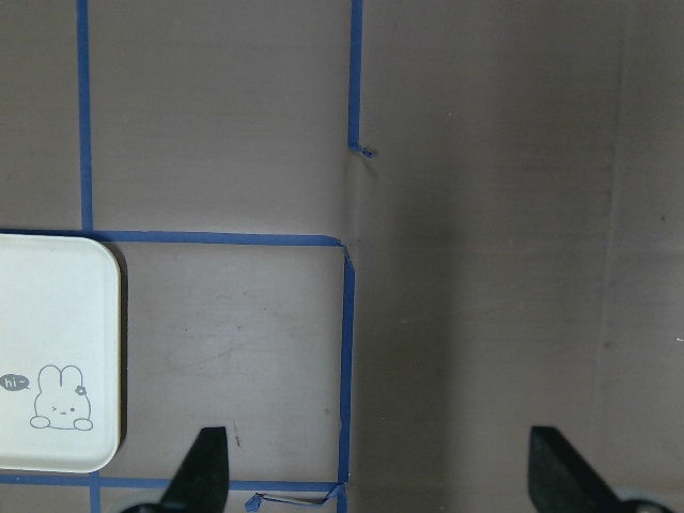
Q: distance between the point at (348, 152) and the point at (105, 329) (m)? Digits only. Answer: 0.279
Please tell me the depth of the point at (375, 97) as seen from the camera. Report lengths in m. Digits only. Answer: 0.443
Are the camera and the point at (161, 51) separated by more than 0.6 meters? Yes or no? Answer: no
How far away from the viewer does the point at (261, 283) sit (m)? Digits only. Answer: 0.460
depth from camera for the point at (314, 275)
Report lengths in m. Digits only. Answer: 0.460
